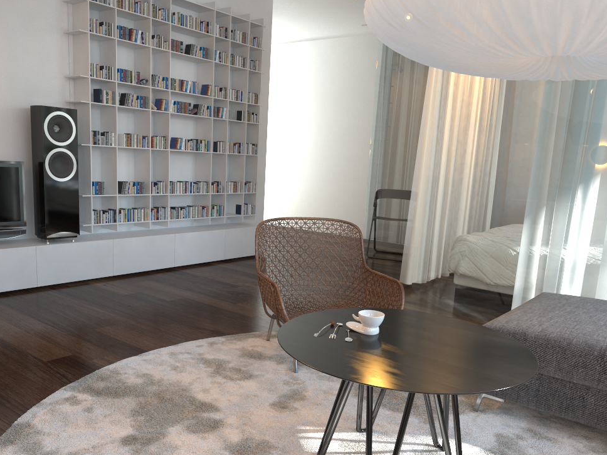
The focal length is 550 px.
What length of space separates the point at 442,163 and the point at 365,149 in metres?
4.21

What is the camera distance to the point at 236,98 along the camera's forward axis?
5.68 metres

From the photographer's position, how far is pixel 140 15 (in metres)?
4.68

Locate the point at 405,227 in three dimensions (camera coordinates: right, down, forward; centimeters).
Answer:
(70, 0, 384)

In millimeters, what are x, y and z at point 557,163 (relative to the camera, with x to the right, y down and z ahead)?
(1456, -365, 3227)

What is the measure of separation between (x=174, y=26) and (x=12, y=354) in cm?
332

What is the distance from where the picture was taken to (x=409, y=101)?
377cm

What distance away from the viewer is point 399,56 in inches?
150

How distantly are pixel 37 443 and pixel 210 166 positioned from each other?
150 inches

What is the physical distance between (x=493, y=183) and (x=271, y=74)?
19.5 ft

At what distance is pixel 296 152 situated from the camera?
8550mm

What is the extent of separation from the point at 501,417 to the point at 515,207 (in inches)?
57.5

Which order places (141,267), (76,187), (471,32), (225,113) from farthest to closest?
(225,113) > (141,267) > (76,187) > (471,32)

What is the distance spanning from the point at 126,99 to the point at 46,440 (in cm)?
333

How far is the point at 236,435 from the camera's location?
6.74 feet

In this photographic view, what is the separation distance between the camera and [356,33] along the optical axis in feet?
25.5

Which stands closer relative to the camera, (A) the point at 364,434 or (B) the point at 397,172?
(A) the point at 364,434

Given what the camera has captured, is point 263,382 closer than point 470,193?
Yes

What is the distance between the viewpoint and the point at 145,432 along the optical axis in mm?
2043

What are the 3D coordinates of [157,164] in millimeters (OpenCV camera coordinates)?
(-1345, -578, 5159)

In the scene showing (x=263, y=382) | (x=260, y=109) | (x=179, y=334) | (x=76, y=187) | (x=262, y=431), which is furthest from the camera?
(x=260, y=109)

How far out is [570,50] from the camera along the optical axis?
1.84 m

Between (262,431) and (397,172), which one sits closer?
(262,431)
